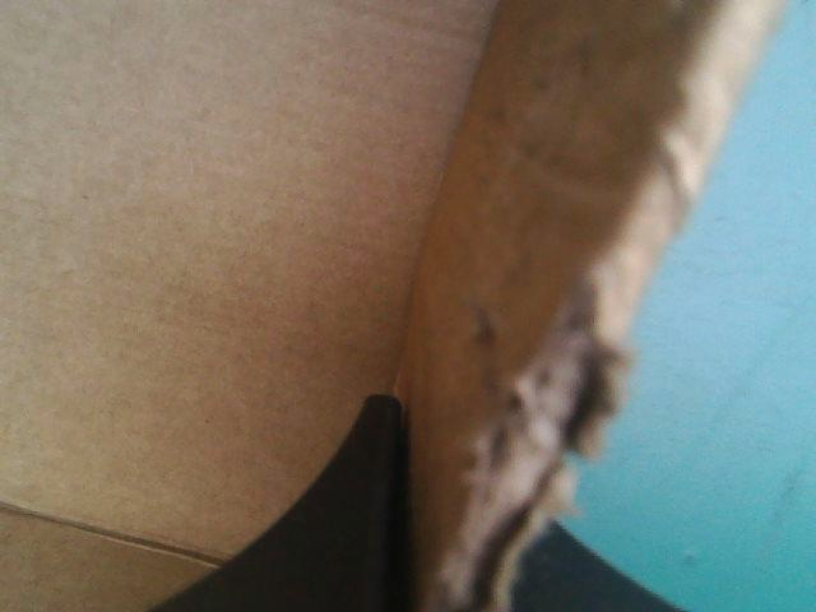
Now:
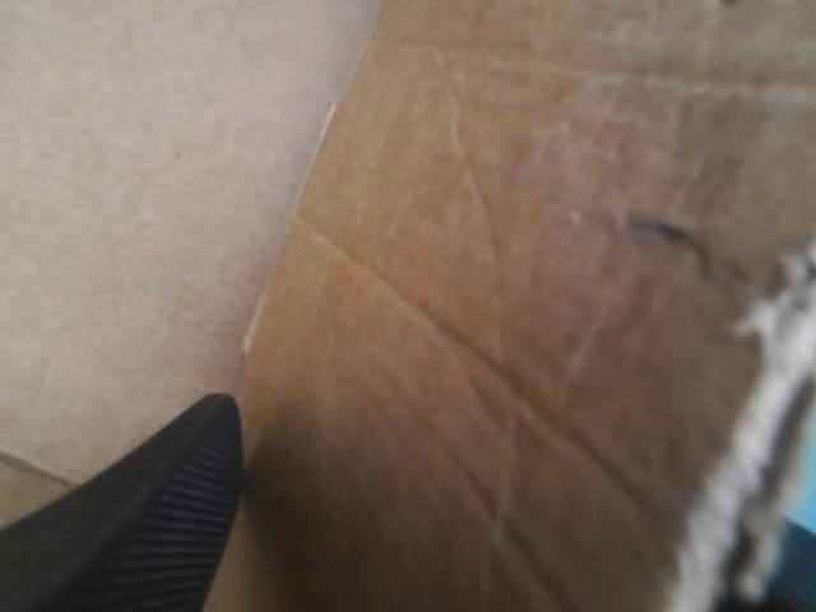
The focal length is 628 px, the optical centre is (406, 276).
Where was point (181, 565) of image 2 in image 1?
on the gripper
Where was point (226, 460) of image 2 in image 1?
on the gripper
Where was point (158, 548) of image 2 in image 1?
on the gripper
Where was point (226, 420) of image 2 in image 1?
on the gripper
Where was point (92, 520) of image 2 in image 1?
on the gripper
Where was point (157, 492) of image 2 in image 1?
on the gripper
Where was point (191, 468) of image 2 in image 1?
on the gripper
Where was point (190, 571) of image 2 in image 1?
on the gripper
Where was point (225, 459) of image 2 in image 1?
on the gripper
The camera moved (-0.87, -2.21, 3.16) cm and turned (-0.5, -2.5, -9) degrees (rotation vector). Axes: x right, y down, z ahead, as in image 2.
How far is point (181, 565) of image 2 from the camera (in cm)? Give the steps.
In image 1: it moves with the camera, so can't triangulate
Depth by eye ≈ 9.4 cm
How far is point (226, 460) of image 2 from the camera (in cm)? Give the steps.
In image 1: it moves with the camera, so can't triangulate
Depth by eye ≈ 11.1 cm
